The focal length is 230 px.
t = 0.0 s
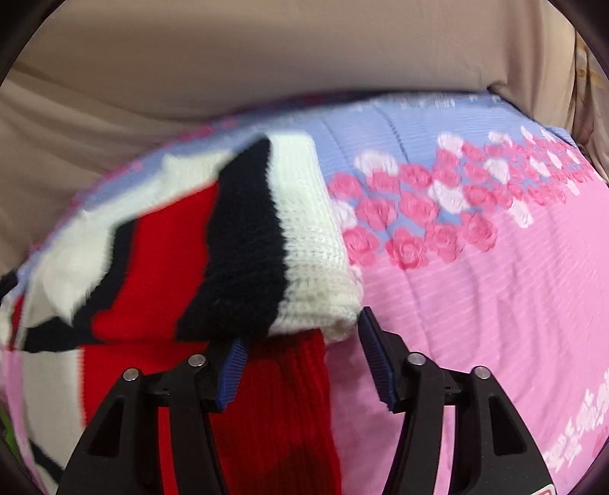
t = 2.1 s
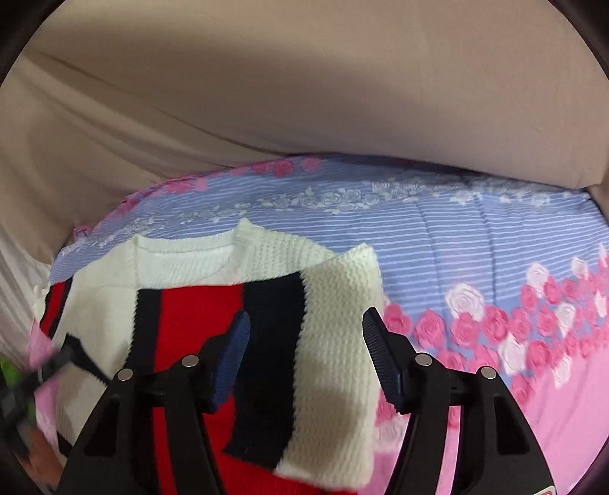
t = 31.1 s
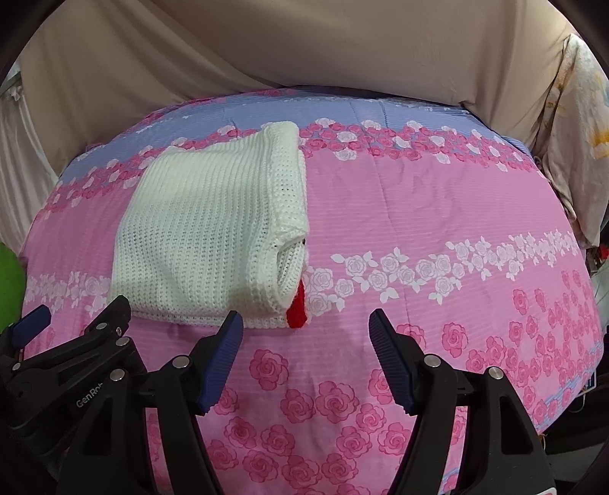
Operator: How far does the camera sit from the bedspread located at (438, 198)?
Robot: The bedspread located at (438, 198) lies at roughly 0.302 metres from the camera.
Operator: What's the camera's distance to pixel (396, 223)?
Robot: Pixel (396, 223) has a depth from the camera of 0.279 metres.
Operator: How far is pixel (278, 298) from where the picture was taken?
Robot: The distance from the camera to pixel (278, 298) is 0.160 metres.
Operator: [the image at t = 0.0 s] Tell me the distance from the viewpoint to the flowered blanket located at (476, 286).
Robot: Looking through the camera, the flowered blanket located at (476, 286) is about 0.127 metres away.
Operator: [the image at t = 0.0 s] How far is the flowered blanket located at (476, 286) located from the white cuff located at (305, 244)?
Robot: The 3D distance between the flowered blanket located at (476, 286) and the white cuff located at (305, 244) comes to 0.118 metres.
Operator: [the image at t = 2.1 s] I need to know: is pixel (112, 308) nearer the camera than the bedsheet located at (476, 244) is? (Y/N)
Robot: N
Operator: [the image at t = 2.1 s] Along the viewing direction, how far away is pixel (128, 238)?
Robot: Pixel (128, 238) lies at roughly 0.339 metres from the camera.
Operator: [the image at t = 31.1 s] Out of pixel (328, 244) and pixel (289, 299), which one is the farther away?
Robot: Between pixel (328, 244) and pixel (289, 299), the more distant from the lens is pixel (328, 244).
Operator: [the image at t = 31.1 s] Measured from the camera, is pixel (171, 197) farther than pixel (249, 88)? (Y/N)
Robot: N
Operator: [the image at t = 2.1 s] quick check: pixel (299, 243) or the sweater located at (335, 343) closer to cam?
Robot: In the comparison between pixel (299, 243) and the sweater located at (335, 343), the closer to the camera is the sweater located at (335, 343).
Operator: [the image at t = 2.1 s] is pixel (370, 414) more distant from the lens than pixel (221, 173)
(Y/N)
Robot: N
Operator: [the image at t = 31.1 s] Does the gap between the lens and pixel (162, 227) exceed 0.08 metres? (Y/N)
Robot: Y
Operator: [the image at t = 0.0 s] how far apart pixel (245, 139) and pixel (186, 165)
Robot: Pixel (186, 165) lies at a distance from pixel (245, 139) of about 0.086 metres.
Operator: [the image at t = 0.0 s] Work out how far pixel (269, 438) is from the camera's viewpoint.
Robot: The z-distance from the camera to pixel (269, 438) is 0.093 metres.
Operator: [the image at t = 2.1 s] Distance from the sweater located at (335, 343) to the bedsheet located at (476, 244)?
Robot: The straight-line distance between the bedsheet located at (476, 244) and the sweater located at (335, 343) is 0.178 metres.
